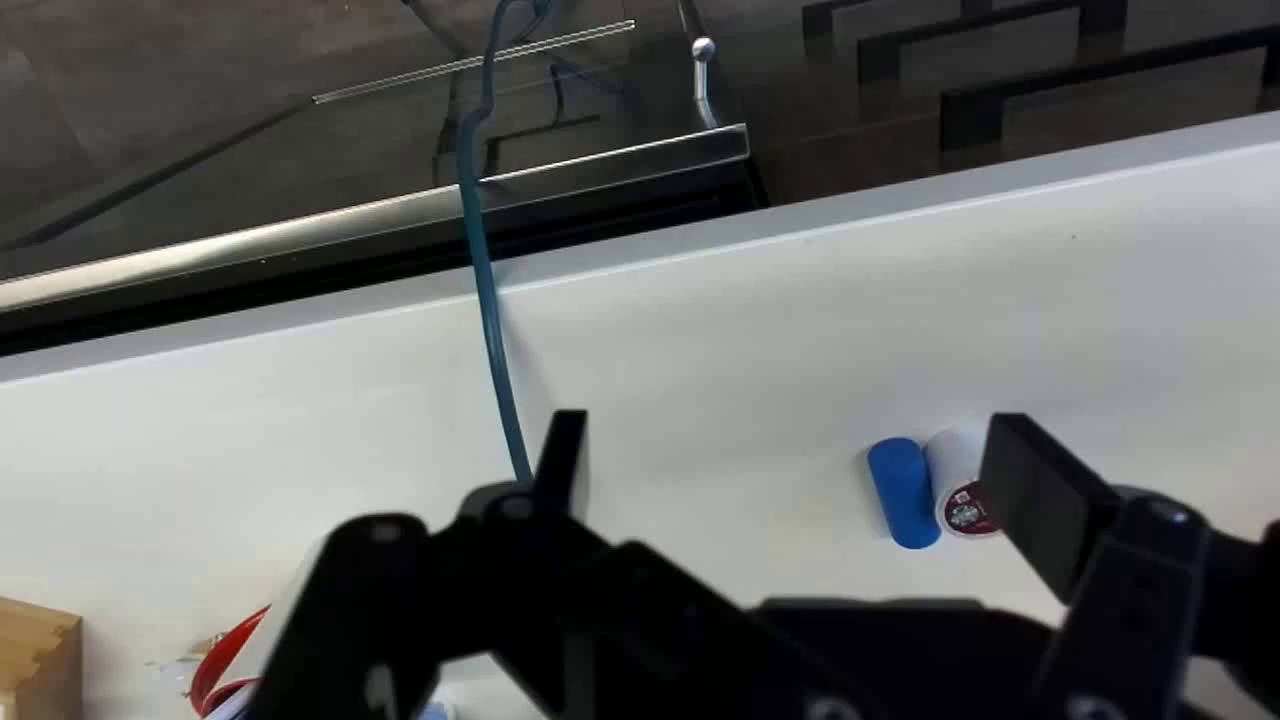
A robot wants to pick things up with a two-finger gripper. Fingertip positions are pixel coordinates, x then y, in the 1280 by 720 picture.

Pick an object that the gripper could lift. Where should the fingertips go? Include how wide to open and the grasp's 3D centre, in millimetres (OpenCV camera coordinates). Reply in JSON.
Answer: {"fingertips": [[484, 373], [538, 368]], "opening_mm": 30, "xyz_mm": [-72, 4, 397]}

